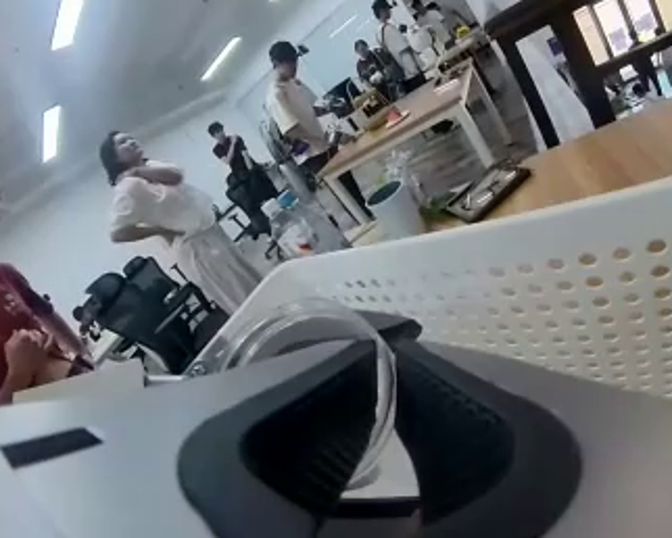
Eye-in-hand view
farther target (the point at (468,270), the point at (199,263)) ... the point at (199,263)
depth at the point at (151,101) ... 5.1 metres
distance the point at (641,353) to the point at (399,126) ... 1.5 metres
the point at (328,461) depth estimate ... 0.1 metres
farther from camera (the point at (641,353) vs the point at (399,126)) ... the point at (399,126)
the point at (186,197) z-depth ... 1.7 metres
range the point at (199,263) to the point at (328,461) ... 1.8 metres
